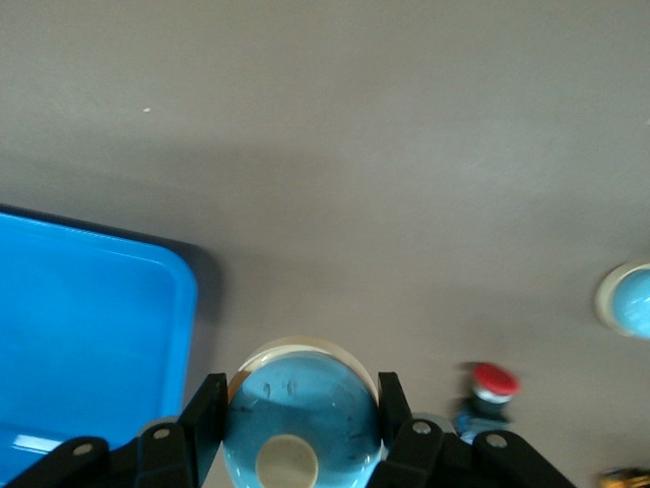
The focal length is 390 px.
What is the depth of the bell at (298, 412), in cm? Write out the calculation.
Physical span ~ 5.2 cm
Edges: (228, 412), (378, 412)
Apparent span = 378 - 228 = 150 px
Distance = focal length * physical span / apparent span = 390 * 5.2 / 150 = 13.5 cm
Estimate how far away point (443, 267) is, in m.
0.338
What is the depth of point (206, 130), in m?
0.318
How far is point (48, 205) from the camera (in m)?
0.332
